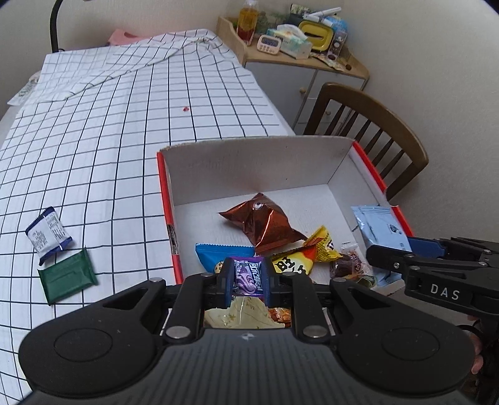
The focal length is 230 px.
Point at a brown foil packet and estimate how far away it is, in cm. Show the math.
Pixel: (259, 217)
Edge pixels: (248, 238), (281, 208)
Size in pixels = √((281 - 248)² + (238 - 208)²) = 45 px
True size ≈ 5.9 cm
Distance from the camera = focal length · true size / size in pixels = 230 · 5.9 / 45 = 30.2 cm
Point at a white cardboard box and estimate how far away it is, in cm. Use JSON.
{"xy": [316, 178], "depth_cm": 38.1}
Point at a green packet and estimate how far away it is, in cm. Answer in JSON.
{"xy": [70, 276], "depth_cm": 22.7}
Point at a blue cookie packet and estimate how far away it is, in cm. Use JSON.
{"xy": [212, 255], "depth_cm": 25.5}
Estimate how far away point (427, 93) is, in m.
0.605
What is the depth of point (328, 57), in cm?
81.8
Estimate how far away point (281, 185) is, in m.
0.369
